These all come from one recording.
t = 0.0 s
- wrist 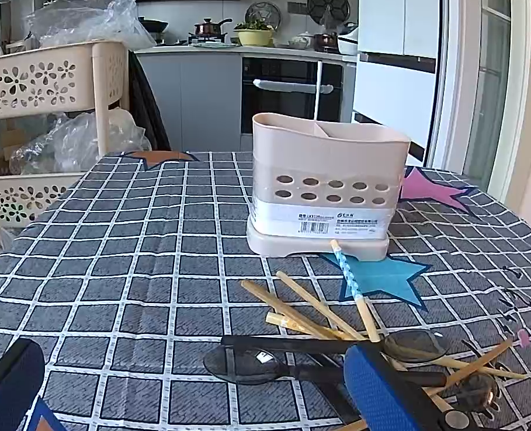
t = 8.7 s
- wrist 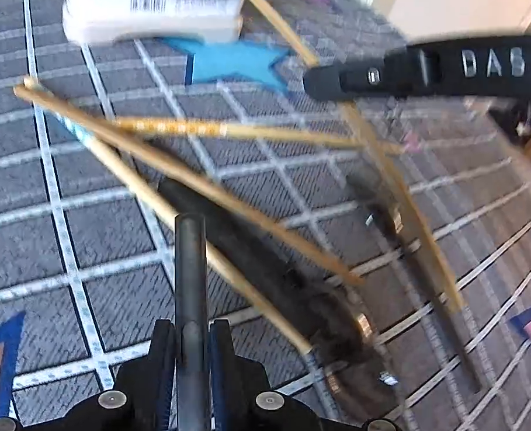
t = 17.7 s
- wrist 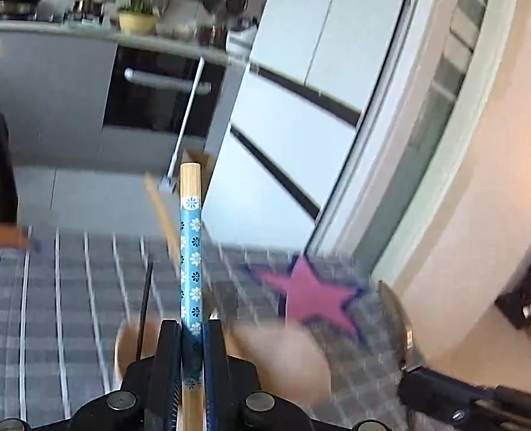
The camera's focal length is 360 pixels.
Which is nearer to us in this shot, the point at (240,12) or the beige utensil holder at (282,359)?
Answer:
the beige utensil holder at (282,359)
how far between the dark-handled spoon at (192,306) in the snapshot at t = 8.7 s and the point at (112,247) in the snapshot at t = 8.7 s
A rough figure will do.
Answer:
6 cm
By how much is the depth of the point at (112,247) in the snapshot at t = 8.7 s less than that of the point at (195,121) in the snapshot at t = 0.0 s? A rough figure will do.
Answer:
187 cm
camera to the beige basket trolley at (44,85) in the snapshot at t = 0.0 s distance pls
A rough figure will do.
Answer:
63 cm
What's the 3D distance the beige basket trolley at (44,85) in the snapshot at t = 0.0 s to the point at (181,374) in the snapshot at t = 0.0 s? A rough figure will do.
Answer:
69 cm
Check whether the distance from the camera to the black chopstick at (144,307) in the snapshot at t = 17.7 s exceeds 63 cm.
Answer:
no
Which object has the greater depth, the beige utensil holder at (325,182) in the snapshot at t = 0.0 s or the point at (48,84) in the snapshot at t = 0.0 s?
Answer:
the point at (48,84) in the snapshot at t = 0.0 s
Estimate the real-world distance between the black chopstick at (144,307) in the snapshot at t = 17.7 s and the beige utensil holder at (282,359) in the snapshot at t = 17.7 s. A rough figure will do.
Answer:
20 cm
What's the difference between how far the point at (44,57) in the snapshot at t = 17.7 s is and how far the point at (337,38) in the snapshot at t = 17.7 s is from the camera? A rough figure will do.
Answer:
44 cm
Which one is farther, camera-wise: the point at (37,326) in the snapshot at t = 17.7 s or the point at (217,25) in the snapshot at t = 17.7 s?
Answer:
the point at (217,25) in the snapshot at t = 17.7 s
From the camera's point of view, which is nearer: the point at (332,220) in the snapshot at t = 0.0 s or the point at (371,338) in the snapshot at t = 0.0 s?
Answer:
the point at (371,338) in the snapshot at t = 0.0 s
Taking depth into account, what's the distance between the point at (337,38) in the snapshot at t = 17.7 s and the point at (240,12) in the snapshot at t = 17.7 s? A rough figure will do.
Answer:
158 cm
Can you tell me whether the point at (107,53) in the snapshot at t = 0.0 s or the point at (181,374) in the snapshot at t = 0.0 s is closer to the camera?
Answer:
the point at (181,374) in the snapshot at t = 0.0 s
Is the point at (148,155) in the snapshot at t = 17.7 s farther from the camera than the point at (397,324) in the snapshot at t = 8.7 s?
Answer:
yes
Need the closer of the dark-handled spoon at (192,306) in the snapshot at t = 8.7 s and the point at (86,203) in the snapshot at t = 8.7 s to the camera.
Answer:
the dark-handled spoon at (192,306) in the snapshot at t = 8.7 s
